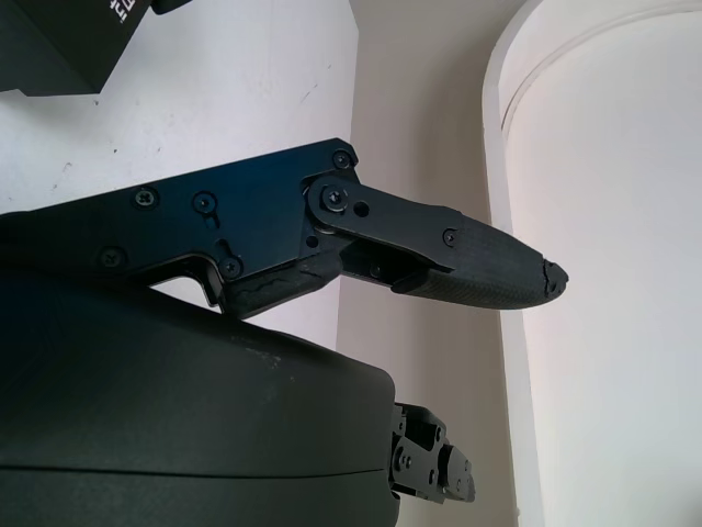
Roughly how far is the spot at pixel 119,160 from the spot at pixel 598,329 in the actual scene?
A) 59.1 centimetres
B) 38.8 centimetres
A

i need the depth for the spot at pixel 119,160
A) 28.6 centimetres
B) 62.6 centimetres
A

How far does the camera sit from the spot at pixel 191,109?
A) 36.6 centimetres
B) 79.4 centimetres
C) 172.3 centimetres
A

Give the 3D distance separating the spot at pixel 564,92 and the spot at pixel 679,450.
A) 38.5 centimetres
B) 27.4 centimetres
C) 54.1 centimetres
C

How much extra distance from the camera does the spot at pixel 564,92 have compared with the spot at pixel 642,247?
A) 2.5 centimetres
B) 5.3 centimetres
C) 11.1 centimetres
C

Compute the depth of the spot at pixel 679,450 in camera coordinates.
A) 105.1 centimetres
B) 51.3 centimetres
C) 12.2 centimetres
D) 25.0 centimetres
B

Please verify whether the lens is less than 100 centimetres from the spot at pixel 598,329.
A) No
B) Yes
B

